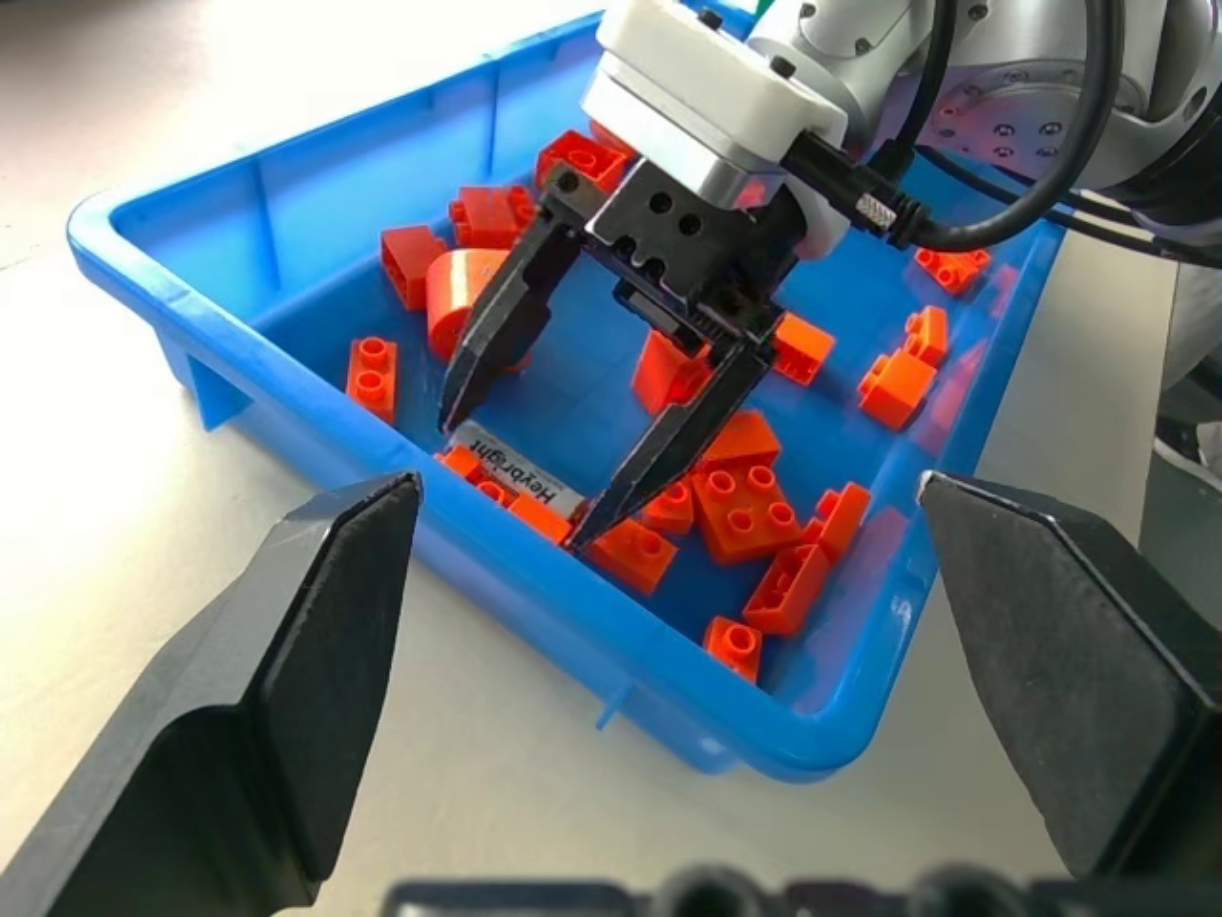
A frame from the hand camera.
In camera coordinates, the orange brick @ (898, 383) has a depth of 28 centimetres.
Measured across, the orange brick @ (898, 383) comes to 2 centimetres.
